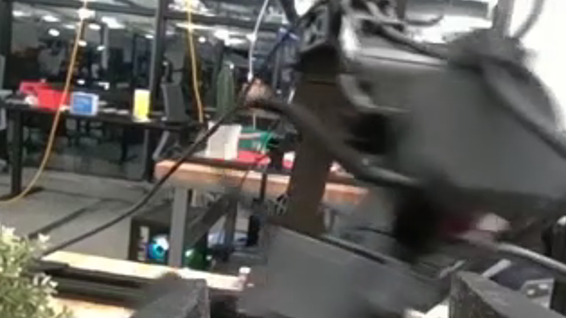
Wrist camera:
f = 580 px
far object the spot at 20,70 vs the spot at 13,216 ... The spot at 20,70.
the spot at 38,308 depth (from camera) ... 0.40m.
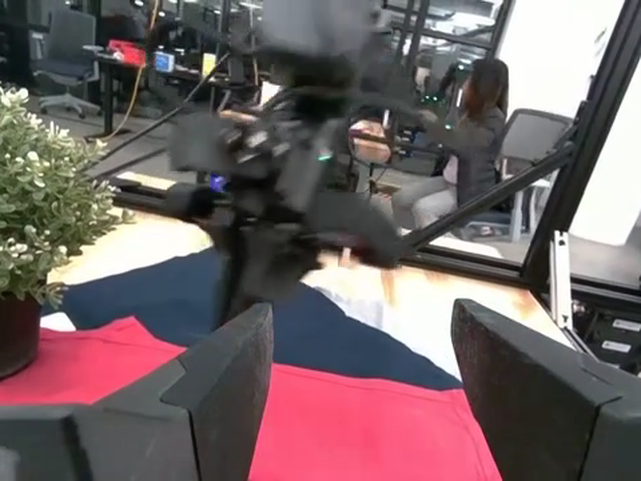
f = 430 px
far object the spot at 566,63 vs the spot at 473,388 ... The spot at 566,63.
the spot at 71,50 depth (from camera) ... 4.10m.
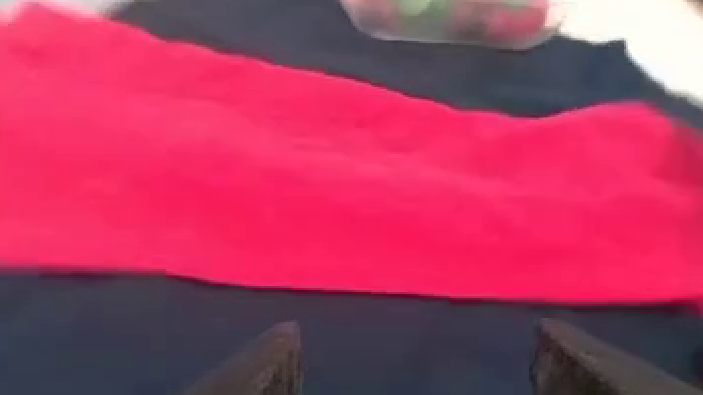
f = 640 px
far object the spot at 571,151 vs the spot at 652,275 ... The spot at 571,151.
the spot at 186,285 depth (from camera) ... 0.21m.
